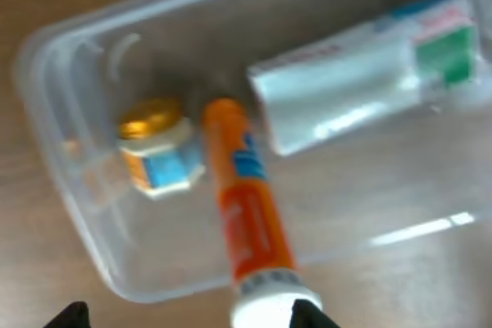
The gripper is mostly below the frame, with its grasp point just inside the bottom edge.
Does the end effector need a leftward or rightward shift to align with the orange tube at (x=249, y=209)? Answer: For the orange tube at (x=249, y=209), it's right.
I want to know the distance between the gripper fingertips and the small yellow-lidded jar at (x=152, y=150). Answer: That's about 15 cm.
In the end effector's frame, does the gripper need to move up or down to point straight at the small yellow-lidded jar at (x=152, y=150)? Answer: You'd move down.
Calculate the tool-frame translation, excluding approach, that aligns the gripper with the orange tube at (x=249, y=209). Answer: Move the gripper 3 cm right and 3 cm down.
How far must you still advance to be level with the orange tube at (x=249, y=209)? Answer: Estimated 10 cm.
